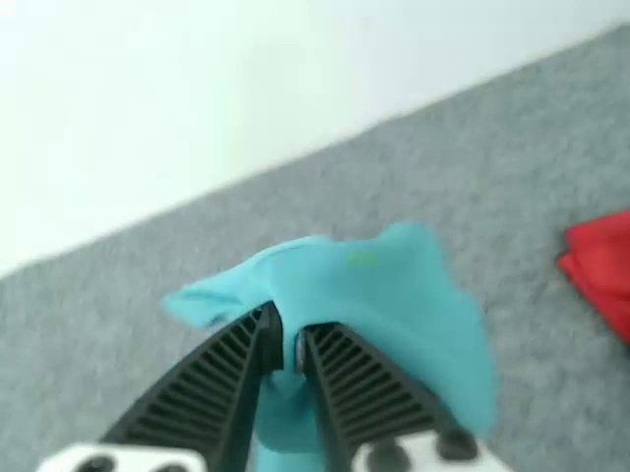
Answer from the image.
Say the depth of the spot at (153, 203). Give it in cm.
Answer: 40.4
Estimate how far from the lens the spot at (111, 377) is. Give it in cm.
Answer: 33.0
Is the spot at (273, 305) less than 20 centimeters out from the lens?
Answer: Yes
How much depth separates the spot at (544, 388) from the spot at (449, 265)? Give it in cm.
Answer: 4.8
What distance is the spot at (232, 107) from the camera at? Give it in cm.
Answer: 43.7
